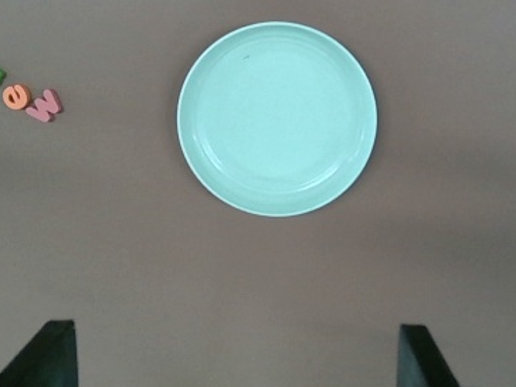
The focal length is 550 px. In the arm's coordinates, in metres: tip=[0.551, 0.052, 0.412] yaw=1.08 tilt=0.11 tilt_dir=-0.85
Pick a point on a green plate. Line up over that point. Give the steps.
Green plate: at (275, 119)
Spot straight below the gripper: (279, 109)
Gap right in the picture ≈ -0.003 m
Gap up in the picture ≈ -0.011 m
Picture right, in the arm's axes = (cos(yaw), sin(yaw)) = (cos(1.08), sin(1.08)) = (0.471, 0.882)
Picture up, in the arm's axes = (-sin(yaw), cos(yaw)) = (-0.882, 0.471)
Move = gap right * picture right + gap up * picture up = -0.003 * (0.471, 0.882) + (-0.011) * (-0.882, 0.471) = (0.008, -0.008) m
New position = tip + move = (0.551, 0.052) + (0.008, -0.008) = (0.559, 0.044) m
Length of the move = sqrt(0.008^2 + (-0.008)^2) = 0.011 m
Lined up before moving (within 0.02 m)? 0.011 < 0.02, so yes
